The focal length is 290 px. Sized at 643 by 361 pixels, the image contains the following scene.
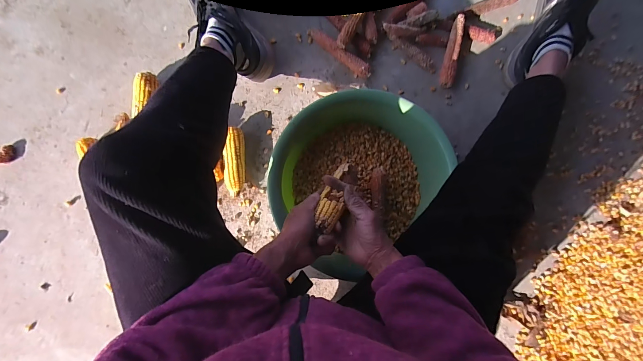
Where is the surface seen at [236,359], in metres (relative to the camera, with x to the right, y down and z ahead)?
(-0.060, 0.127, 0.205)

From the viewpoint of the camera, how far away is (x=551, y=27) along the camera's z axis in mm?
559

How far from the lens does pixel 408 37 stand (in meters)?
0.67

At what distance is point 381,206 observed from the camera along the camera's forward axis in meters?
0.57

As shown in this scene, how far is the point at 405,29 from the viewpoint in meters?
0.65

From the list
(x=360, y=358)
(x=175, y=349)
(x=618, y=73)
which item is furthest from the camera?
(x=618, y=73)

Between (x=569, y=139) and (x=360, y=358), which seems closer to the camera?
(x=360, y=358)

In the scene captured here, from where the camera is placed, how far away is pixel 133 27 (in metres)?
0.69

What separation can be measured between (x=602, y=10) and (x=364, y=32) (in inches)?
23.32

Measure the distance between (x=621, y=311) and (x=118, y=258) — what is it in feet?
3.08

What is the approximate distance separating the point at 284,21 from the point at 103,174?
0.56m

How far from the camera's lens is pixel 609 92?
0.68 m

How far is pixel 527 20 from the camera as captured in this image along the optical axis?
687mm

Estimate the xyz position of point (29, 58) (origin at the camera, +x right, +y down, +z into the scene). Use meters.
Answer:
(-0.679, -0.284, 0.673)

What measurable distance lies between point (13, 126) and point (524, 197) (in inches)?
41.21

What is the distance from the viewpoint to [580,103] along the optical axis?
0.68m

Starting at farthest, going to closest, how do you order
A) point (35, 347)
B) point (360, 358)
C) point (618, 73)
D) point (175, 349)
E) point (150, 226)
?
point (618, 73) → point (35, 347) → point (150, 226) → point (175, 349) → point (360, 358)

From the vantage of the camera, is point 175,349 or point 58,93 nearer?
point 175,349

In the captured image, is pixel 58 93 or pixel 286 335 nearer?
pixel 286 335

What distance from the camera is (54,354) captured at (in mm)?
611

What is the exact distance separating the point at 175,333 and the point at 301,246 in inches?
7.02

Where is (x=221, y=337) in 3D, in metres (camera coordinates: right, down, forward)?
(-0.098, 0.154, 0.283)

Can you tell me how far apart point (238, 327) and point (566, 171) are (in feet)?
2.47
